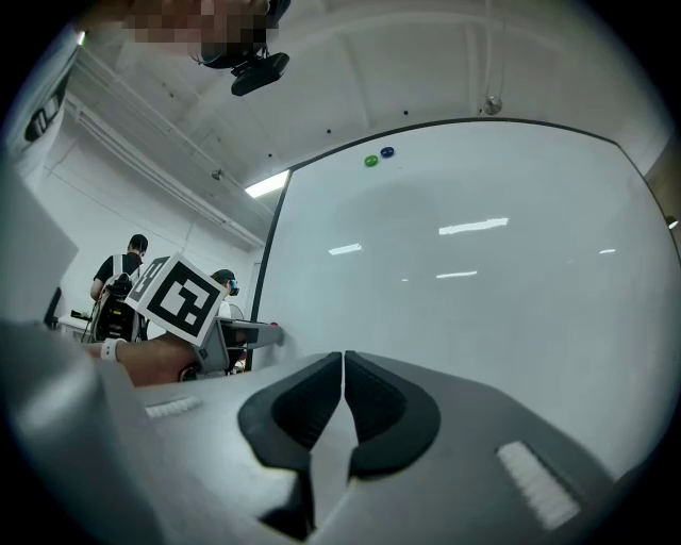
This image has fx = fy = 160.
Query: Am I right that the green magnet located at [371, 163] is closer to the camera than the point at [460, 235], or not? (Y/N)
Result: N
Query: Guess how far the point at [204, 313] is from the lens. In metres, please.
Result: 0.123
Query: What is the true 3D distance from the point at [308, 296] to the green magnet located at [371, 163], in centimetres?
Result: 29.7
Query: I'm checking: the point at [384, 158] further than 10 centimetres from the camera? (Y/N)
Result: Y
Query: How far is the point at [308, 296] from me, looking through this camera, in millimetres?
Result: 259
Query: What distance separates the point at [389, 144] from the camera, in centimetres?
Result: 30.5
